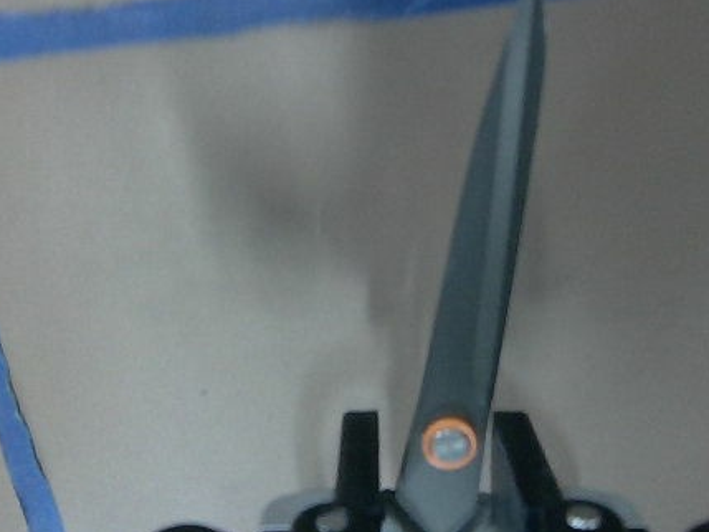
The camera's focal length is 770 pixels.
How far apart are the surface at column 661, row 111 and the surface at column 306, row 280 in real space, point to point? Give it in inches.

Looks like 3.7 inches.

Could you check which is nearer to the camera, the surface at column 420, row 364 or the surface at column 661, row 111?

That would be the surface at column 661, row 111.

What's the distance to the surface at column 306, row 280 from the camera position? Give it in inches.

The camera is 7.7 inches from the surface at column 306, row 280.

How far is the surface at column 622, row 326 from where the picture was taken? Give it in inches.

It's roughly 7.7 inches from the lens.

